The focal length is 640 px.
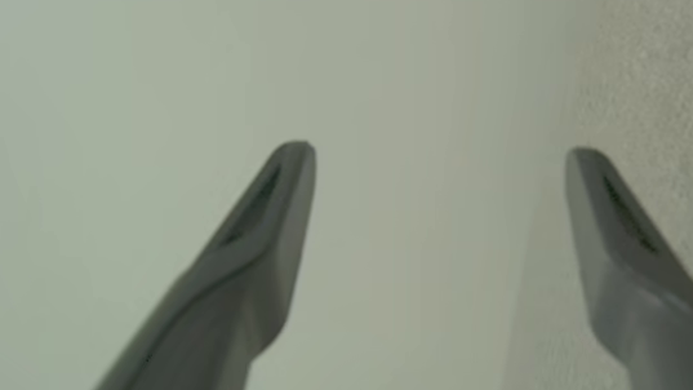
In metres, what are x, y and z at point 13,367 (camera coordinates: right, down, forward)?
(-0.570, 0.294, 1.222)

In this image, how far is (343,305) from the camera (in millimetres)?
1091

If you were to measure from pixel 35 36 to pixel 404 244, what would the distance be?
55.8 centimetres

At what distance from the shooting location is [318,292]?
1075 mm

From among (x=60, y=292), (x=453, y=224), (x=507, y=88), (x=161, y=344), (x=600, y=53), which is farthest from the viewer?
(x=60, y=292)

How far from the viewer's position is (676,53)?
0.732 ft

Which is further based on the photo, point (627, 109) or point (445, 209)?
point (445, 209)

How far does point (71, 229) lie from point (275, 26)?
0.462m

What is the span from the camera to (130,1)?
2.438ft

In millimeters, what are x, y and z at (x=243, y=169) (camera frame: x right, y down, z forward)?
(-138, -37, 902)

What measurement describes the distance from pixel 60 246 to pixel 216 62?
418 millimetres

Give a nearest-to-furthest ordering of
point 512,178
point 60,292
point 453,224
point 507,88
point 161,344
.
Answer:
1. point 161,344
2. point 507,88
3. point 512,178
4. point 453,224
5. point 60,292

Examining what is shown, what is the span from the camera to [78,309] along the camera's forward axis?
1118mm

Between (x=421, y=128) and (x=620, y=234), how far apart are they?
75.8 centimetres

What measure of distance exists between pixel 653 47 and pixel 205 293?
23.1 cm

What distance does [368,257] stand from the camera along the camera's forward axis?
100.7cm

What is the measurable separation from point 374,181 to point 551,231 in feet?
1.618

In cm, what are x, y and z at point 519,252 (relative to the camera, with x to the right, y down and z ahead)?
(27.0, 9.0, 97.5)

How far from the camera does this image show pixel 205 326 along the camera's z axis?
78 mm

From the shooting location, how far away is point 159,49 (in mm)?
784

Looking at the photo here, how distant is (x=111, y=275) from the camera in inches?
41.75
